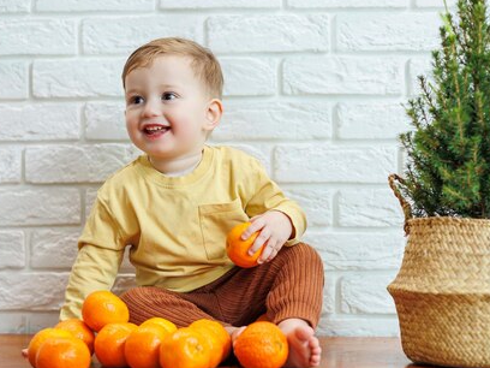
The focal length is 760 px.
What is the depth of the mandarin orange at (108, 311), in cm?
148.2
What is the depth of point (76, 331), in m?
1.501
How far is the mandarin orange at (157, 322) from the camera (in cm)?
144.2
